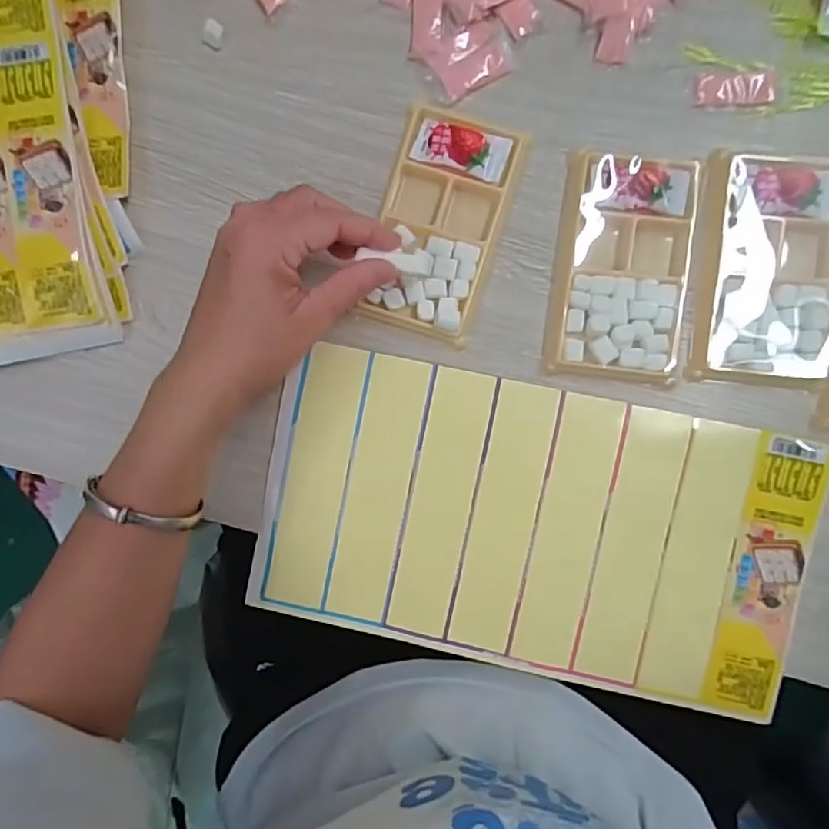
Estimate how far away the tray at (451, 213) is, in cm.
36.5
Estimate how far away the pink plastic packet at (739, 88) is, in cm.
35.1
